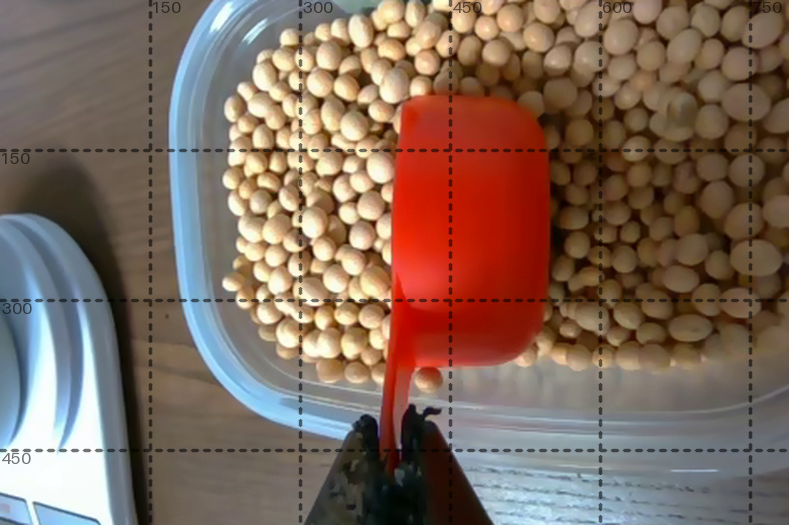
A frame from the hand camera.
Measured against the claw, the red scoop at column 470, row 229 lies right.
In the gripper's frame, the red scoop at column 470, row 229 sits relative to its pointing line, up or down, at 0.036 metres up.
